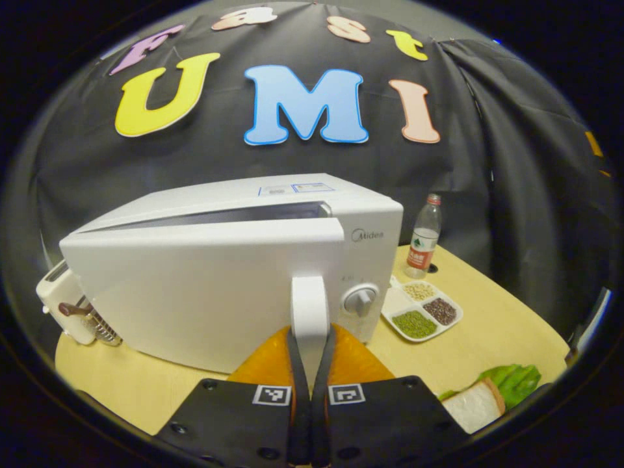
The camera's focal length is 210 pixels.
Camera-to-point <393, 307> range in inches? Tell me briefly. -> Somewhere near 14.7 inches.
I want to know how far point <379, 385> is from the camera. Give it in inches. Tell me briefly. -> 2.4 inches, roughly.
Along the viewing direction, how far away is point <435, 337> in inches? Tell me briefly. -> Approximately 11.5 inches.
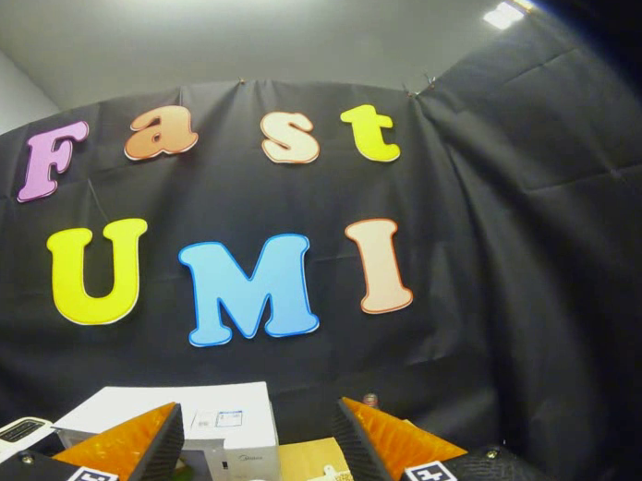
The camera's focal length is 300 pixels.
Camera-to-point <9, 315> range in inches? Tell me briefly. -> Somewhere near 17.2 inches.
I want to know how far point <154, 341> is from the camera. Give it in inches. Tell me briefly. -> 23.6 inches, roughly.
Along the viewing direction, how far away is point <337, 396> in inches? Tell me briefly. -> Approximately 27.6 inches.
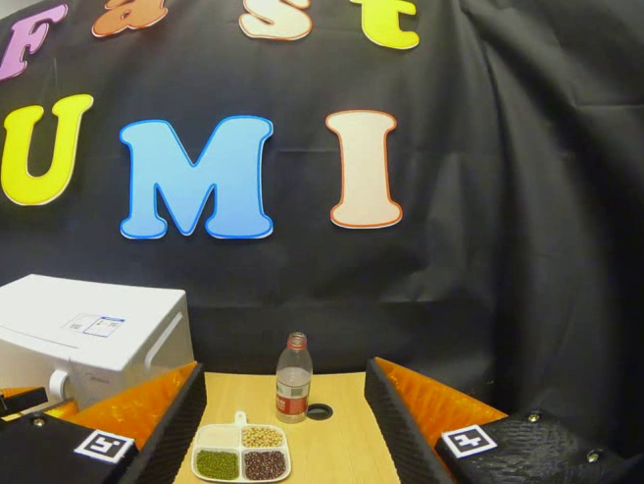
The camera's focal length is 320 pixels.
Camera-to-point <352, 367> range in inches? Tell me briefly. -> Somewhere near 27.2 inches.
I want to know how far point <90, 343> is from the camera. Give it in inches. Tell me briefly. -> 12.0 inches, roughly.
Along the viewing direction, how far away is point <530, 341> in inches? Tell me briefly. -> Approximately 21.4 inches.
